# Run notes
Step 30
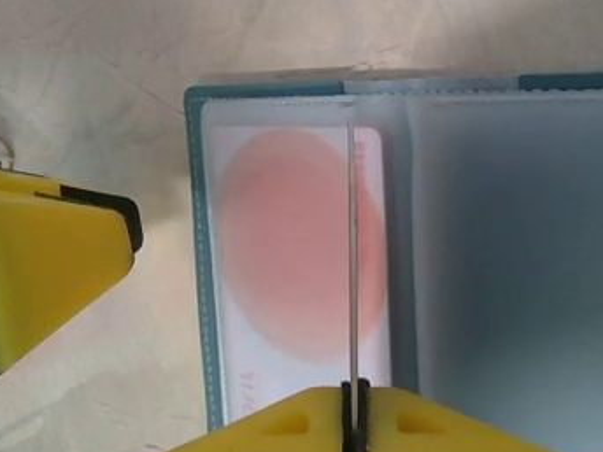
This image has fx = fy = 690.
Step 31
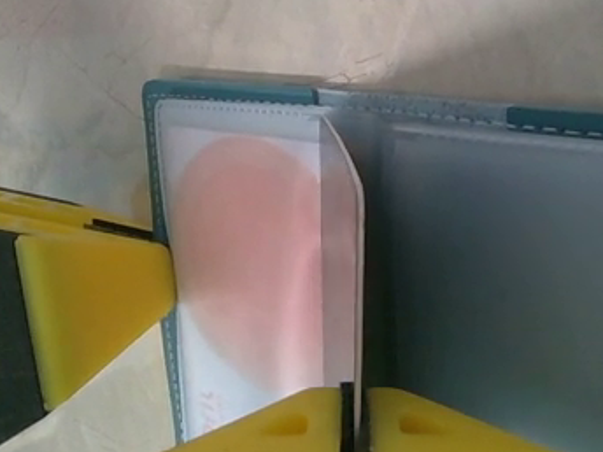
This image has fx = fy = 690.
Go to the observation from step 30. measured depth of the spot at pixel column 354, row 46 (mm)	147
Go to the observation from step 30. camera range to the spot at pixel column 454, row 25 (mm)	127
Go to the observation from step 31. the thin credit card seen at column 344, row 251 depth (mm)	125
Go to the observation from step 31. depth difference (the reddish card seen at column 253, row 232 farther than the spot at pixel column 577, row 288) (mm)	51
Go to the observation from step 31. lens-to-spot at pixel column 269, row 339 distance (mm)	148
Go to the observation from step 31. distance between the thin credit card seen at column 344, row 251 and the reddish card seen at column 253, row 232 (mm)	27
